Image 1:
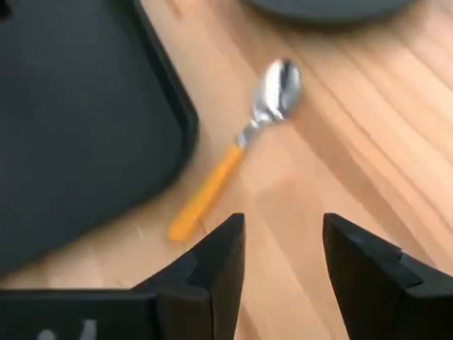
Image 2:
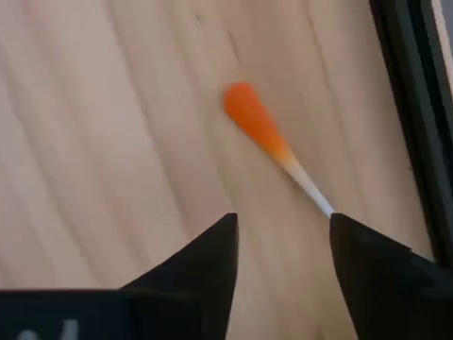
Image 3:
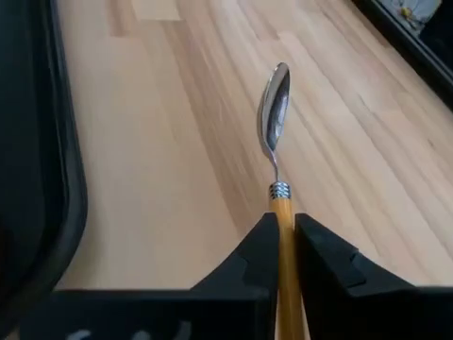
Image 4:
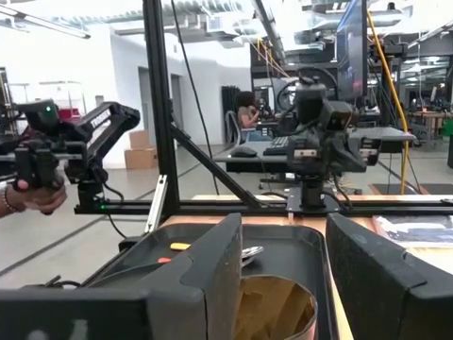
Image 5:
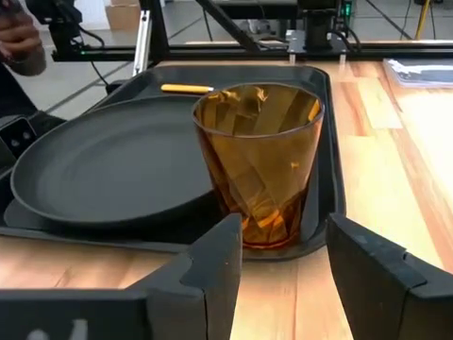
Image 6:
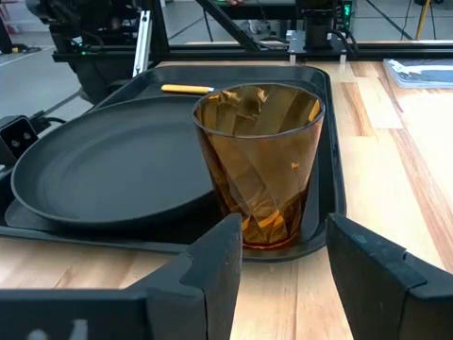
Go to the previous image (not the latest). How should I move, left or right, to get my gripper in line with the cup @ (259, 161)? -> left
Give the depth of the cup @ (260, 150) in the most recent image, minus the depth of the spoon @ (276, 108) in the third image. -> 1.9 inches
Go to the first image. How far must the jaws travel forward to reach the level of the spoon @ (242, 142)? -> roughly 6.9 inches
